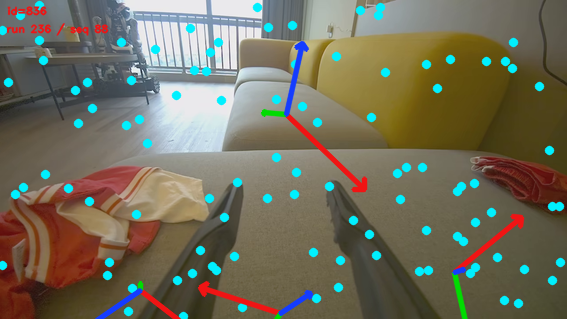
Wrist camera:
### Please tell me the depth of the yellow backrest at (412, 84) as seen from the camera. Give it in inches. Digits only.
27.9

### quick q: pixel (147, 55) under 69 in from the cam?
no

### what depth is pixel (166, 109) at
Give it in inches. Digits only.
83.1

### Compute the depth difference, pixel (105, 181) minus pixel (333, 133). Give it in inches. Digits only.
-17.3

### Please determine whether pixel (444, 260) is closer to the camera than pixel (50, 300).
no

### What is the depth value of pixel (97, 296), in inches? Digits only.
7.8

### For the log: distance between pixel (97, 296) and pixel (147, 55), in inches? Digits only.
172.5

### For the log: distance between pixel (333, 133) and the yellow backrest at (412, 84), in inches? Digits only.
12.1

